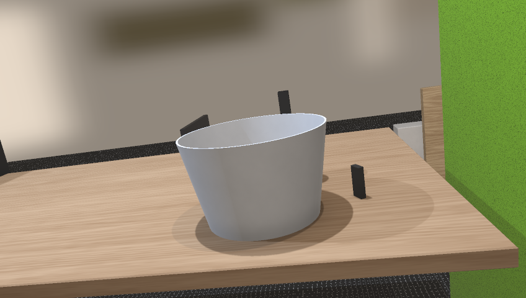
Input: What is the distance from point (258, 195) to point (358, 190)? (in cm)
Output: 22.4 cm
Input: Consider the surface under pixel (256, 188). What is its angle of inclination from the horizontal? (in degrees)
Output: 80°
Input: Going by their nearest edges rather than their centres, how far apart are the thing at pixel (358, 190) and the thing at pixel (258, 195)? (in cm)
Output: 5.9 cm
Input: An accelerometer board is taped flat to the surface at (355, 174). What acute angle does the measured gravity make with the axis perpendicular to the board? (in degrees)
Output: 90°
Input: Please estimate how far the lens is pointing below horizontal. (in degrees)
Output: 13°
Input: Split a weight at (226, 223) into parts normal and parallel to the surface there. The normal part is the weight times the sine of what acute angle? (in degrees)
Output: 10°
